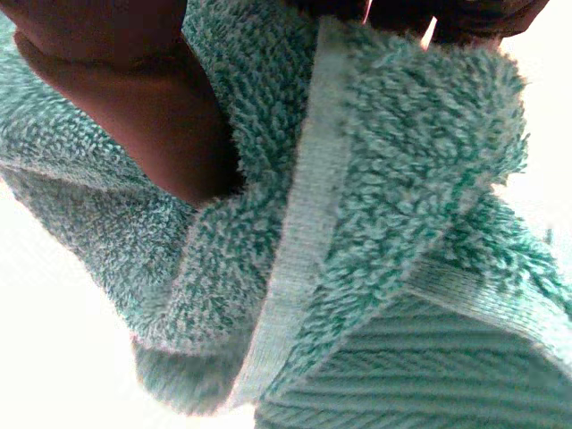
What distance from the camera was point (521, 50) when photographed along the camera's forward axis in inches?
19.83

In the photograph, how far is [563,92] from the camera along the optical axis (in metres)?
0.478

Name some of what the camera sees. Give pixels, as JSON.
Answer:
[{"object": "towel", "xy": [410, 152]}, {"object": "flat woven hem", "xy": [298, 267]}]

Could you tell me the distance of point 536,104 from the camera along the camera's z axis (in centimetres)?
49.3

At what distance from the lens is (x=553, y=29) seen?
485 millimetres

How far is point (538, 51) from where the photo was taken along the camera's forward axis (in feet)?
1.616
